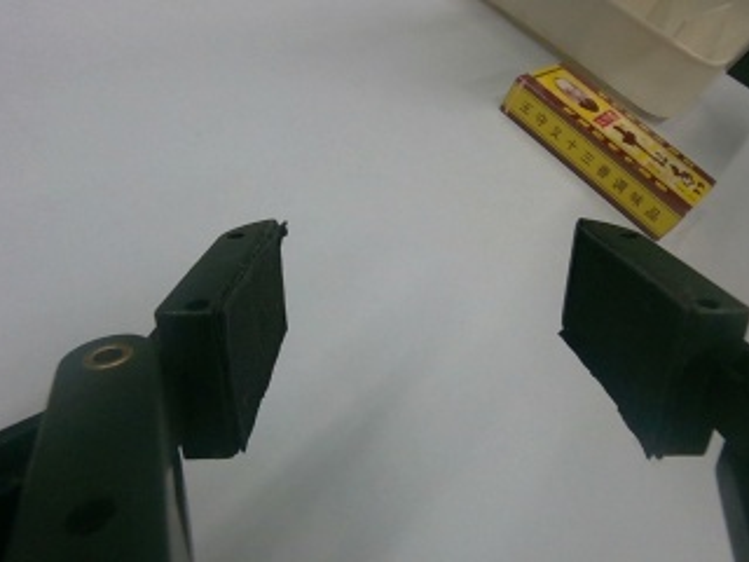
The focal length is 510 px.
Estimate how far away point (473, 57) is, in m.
0.341
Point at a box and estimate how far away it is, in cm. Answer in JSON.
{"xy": [633, 167], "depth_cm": 27.2}
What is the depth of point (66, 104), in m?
0.194
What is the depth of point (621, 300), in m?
0.075
